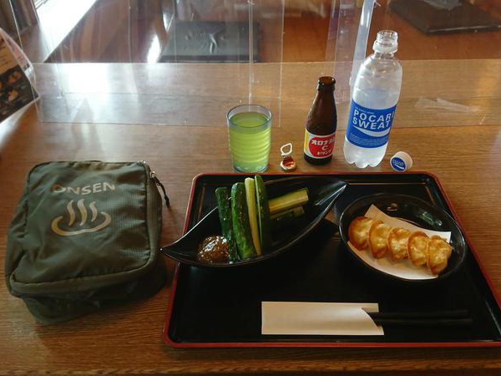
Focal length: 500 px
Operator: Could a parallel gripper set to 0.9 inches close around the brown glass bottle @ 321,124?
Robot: no
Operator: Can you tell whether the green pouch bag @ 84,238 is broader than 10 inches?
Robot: no
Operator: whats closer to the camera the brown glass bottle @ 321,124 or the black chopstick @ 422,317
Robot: In the depth comparison of the brown glass bottle @ 321,124 and the black chopstick @ 422,317, the closer one is the black chopstick.
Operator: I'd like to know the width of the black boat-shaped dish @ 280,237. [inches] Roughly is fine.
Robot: The estimated width of the black boat-shaped dish @ 280,237 is 5 inches.
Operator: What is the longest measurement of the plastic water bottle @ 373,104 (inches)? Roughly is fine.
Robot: The physical length of the plastic water bottle @ 373,104 comes to roughly 8 inches.
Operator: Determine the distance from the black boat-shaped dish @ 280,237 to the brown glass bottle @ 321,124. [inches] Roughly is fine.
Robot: The direct distance between the black boat-shaped dish @ 280,237 and the brown glass bottle @ 321,124 works out to 8 inches.
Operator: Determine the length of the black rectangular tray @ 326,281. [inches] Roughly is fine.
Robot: The maximum extent of the black rectangular tray @ 326,281 is roughly 15 inches.
